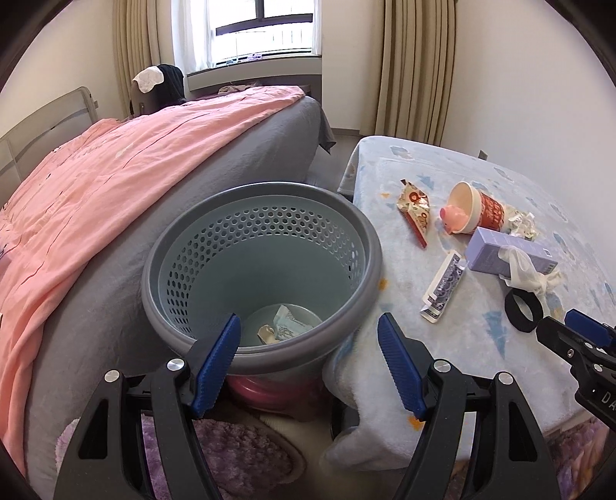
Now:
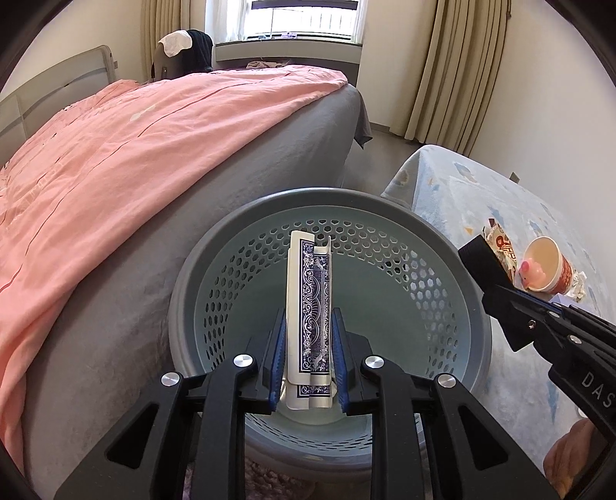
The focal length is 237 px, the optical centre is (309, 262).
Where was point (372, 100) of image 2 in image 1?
[336, 107]
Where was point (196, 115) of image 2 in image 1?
[163, 148]
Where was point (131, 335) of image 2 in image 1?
[119, 289]
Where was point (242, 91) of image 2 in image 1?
[199, 122]
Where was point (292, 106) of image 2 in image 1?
[240, 127]
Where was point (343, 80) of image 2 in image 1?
[300, 93]
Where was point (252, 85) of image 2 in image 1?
[209, 115]
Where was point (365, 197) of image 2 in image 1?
[282, 184]
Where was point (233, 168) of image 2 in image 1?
[190, 182]
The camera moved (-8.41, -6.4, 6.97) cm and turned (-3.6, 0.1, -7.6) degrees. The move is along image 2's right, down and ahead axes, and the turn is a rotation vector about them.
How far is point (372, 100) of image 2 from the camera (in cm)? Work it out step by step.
Same point in image 1: (336, 107)
Lens distortion: too large to triangulate
Depth ≈ 156.0 cm
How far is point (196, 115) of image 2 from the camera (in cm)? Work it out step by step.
Same point in image 1: (163, 148)
Lens distortion: too large to triangulate
Depth ≈ 26.4 cm
